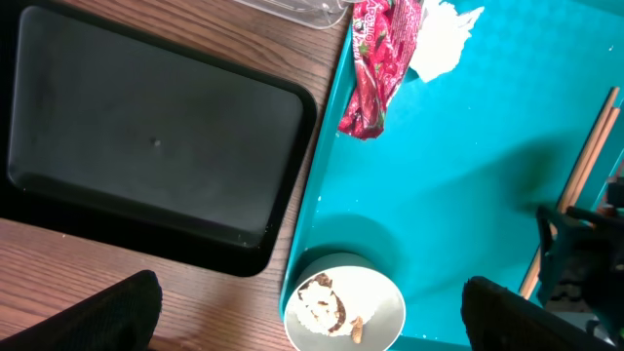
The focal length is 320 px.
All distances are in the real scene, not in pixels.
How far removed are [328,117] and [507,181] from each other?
205 millimetres

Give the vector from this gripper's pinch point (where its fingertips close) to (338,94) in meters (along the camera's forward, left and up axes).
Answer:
(0.192, -0.024, 0.108)

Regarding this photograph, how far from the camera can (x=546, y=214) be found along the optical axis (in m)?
0.312

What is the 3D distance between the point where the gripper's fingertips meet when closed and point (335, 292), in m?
0.259

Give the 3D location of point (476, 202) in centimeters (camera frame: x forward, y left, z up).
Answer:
(33.7, -17.4, -2.8)

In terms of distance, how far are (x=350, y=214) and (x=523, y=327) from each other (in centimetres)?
26.3

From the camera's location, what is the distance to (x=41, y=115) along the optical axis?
0.283 m

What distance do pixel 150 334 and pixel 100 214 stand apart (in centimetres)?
27.6

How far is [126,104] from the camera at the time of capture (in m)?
0.285

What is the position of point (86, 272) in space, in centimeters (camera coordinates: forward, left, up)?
(33.4, 24.2, -10.2)

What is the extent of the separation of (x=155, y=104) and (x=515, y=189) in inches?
14.61

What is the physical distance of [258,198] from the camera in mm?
320

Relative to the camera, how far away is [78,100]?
28.2 centimetres

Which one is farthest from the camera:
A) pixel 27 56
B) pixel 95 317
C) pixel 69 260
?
pixel 69 260

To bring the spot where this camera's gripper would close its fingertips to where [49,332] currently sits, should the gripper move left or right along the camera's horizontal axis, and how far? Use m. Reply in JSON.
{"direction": "left", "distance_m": 0.048}

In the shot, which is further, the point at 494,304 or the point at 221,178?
the point at 221,178

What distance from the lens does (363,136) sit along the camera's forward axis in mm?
292

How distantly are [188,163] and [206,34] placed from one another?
0.118 m

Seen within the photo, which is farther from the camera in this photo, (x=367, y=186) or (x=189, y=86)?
(x=367, y=186)

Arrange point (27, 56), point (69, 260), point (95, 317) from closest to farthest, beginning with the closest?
point (95, 317) → point (27, 56) → point (69, 260)

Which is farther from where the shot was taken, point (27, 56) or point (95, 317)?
point (27, 56)

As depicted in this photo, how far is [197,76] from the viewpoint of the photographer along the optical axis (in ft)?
0.925

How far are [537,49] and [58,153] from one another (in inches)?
18.10

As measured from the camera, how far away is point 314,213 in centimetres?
32.9

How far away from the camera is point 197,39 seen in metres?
0.275

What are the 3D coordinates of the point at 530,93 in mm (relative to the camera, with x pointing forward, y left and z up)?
(306, -212, 81)

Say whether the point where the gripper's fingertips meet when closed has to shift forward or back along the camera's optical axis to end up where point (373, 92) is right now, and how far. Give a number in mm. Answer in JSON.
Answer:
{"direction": "forward", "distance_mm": 176}
